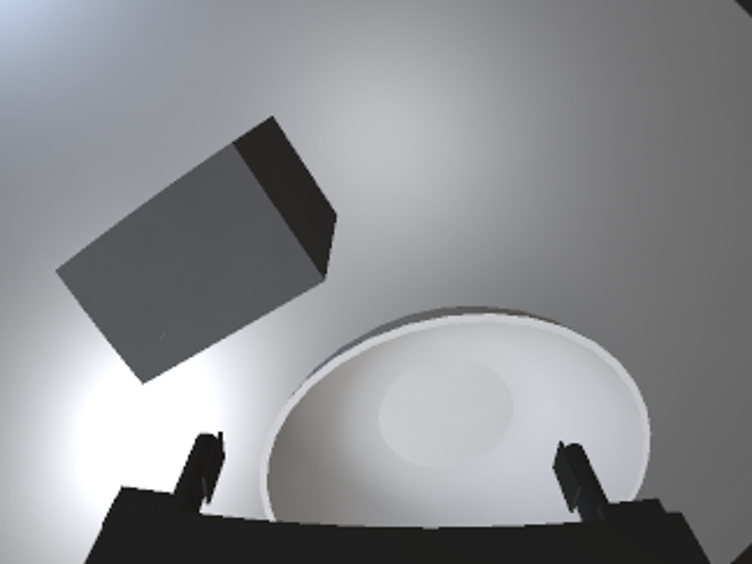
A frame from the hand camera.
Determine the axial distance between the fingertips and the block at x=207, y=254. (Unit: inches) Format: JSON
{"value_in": 1.3}

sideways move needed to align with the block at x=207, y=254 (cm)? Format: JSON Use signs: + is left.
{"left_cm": 5.5}

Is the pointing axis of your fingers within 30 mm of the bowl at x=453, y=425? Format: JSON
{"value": false}

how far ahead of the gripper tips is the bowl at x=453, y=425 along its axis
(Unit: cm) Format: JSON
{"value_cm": 10.2}

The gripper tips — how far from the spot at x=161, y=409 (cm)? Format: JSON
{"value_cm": 16.5}

